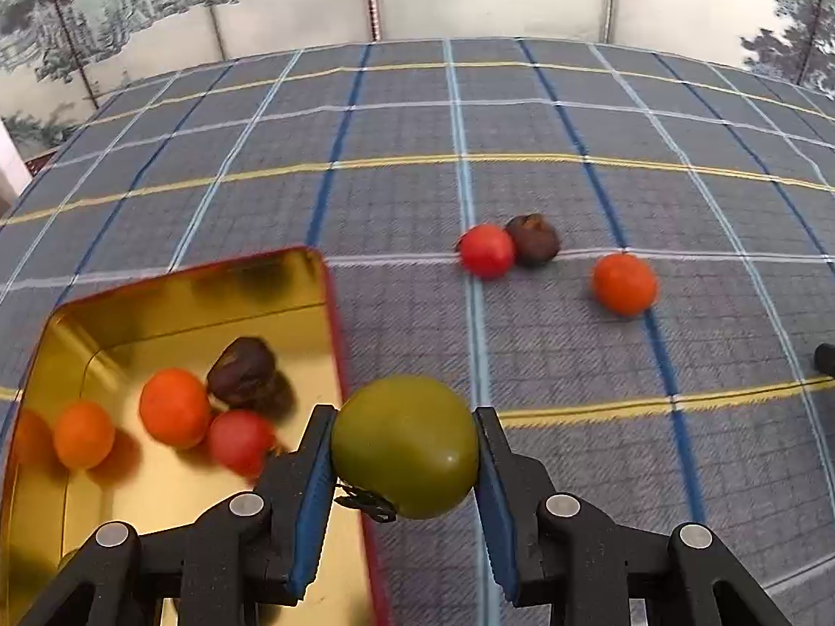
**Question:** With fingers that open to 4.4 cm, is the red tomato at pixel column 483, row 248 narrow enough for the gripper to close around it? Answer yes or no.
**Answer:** yes

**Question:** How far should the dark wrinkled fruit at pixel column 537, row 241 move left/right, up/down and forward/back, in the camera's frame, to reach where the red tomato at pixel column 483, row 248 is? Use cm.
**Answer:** left: 3.4 cm; down: 0.5 cm; back: 0.8 cm

